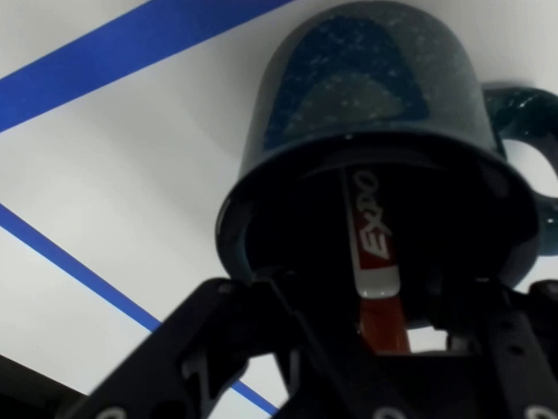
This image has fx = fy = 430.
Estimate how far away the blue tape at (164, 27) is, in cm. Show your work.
Actual size ≈ 2.2 cm
Opposite edges: (79, 38), (100, 87)
Size in pixels = √((100 − 79)² + (87 − 38)²) = 53 px
Distance = focal length × actual size / size in pixels = 430 × 2.2 / 53 = 17.8 cm
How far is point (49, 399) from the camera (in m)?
2.942
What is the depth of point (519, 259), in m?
0.118
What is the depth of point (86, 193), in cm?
26.0
